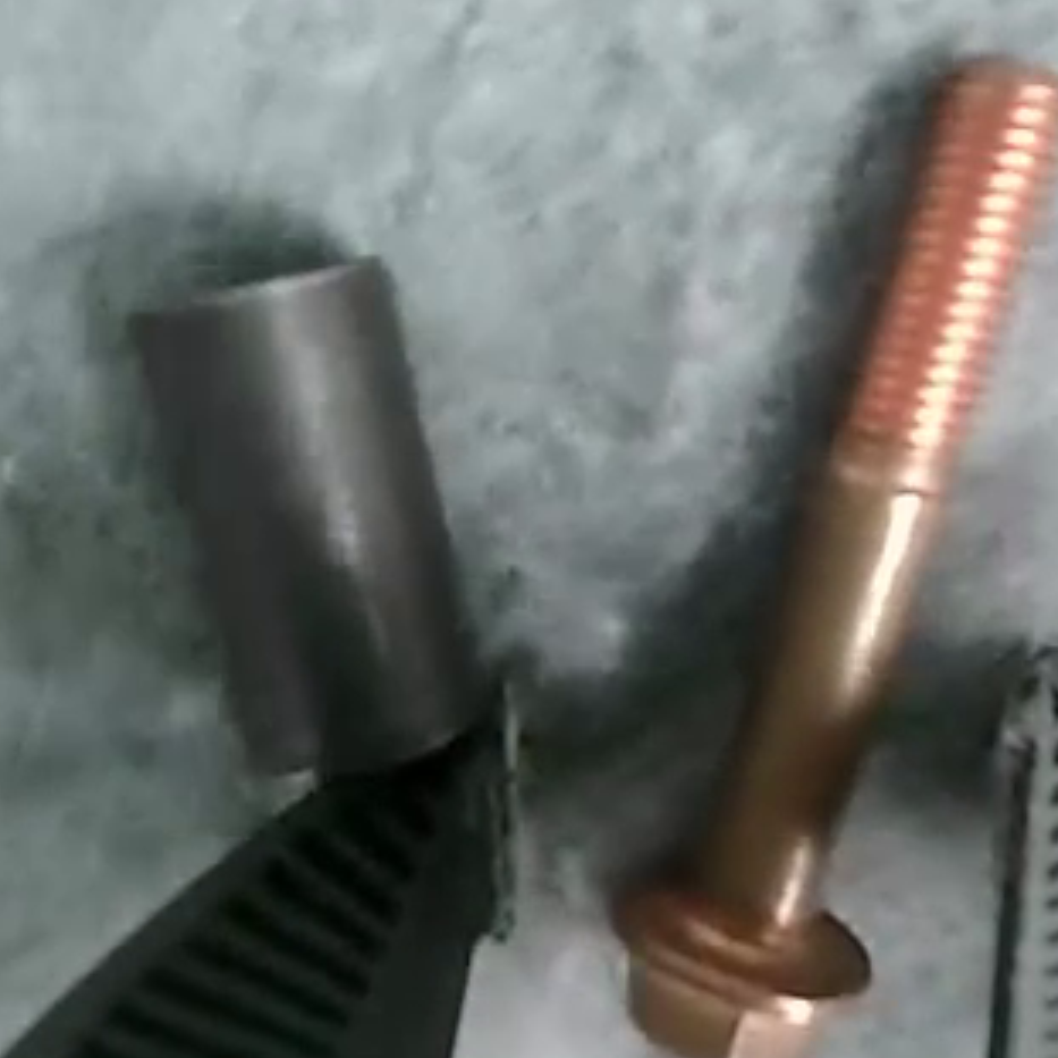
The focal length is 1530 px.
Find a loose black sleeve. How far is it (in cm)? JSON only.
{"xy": [311, 515], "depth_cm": 10.5}
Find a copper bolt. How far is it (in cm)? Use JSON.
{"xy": [872, 549], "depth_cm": 11.1}
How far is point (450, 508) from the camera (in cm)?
11.7
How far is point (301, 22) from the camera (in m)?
0.107
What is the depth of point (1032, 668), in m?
0.118
